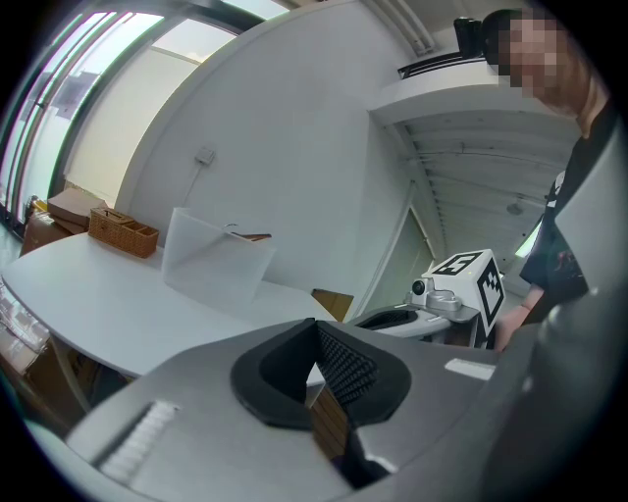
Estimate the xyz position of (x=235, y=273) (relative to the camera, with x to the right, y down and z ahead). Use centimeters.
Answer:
(-28.0, 8.6, 48.0)

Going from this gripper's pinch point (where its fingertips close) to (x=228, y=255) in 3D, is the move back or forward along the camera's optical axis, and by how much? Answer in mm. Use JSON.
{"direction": "forward", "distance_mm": 334}

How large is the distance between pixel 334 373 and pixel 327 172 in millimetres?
1179

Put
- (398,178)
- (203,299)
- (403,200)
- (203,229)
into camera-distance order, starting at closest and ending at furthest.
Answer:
(203,229) → (203,299) → (398,178) → (403,200)

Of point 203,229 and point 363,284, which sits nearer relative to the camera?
point 203,229

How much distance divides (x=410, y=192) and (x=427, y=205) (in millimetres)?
618

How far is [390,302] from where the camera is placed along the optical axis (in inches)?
112.77

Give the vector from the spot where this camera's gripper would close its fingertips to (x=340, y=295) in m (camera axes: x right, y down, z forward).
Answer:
(0.275, 0.454, 1.430)

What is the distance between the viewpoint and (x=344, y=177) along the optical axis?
1.15 metres

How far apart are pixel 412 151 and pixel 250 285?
6.995ft

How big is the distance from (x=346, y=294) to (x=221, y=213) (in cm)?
143.7

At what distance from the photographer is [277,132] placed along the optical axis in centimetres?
77.3

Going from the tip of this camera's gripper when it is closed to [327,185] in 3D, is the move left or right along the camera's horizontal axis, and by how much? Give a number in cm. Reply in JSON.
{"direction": "right", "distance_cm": 8.8}

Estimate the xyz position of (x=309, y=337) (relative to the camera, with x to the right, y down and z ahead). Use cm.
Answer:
(-0.4, 6.3, 9.5)

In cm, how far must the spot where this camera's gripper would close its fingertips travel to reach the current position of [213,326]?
41.8

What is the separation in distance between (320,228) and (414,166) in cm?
153.5

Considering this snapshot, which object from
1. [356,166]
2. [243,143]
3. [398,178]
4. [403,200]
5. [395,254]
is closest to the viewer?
[243,143]

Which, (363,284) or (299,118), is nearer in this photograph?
(299,118)

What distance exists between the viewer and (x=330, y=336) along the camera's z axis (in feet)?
0.28

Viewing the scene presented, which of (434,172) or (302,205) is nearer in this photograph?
(302,205)

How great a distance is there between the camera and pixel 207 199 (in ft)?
2.26

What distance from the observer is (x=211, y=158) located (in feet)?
2.06

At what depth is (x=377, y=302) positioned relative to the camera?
2.48 metres

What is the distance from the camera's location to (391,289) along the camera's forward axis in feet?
8.80

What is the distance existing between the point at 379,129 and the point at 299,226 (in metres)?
1.31

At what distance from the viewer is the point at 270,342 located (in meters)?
0.07

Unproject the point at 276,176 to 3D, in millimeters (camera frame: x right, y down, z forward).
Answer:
(-242, -453, 865)
